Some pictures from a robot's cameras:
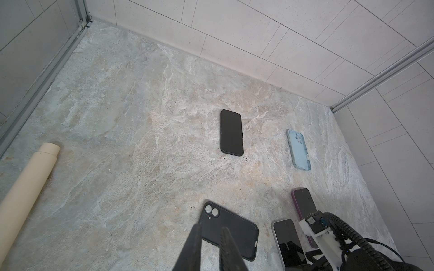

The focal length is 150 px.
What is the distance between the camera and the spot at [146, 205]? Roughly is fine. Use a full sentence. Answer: The spot at [146, 205] has a depth from the camera of 32 cm.
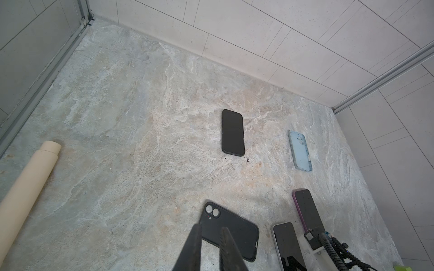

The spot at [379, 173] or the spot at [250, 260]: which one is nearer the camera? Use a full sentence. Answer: Out of the spot at [379, 173] and the spot at [250, 260], closest to the camera is the spot at [250, 260].
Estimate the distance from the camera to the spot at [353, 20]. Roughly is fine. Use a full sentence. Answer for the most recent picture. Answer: The estimated depth of the spot at [353, 20] from the camera is 52 cm.
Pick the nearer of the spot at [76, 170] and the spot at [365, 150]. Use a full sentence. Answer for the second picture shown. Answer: Of the spot at [365, 150] and the spot at [76, 170], the one nearer the lens is the spot at [76, 170].
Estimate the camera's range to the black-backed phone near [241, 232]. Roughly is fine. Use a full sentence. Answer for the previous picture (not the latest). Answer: The distance between the lens and the black-backed phone near [241, 232] is 36 cm.
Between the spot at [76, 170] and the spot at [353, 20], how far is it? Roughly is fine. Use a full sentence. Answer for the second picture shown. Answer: The Euclidean distance from the spot at [353, 20] to the spot at [76, 170] measures 90 cm.
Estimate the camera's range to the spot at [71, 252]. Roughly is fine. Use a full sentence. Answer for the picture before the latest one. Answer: From where the picture was taken, the spot at [71, 252] is about 25 cm away.
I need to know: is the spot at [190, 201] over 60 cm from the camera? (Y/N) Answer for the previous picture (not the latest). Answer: N.
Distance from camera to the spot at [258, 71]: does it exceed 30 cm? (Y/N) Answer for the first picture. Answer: Y.
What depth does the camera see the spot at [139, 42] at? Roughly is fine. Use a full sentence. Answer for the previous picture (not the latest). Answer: The z-distance from the camera to the spot at [139, 42] is 52 cm.
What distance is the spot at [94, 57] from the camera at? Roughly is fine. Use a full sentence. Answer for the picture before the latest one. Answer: Relative to the camera, the spot at [94, 57] sits at a depth of 43 cm.
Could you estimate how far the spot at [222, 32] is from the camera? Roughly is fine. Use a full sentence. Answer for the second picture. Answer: The picture puts the spot at [222, 32] at a depth of 55 cm.
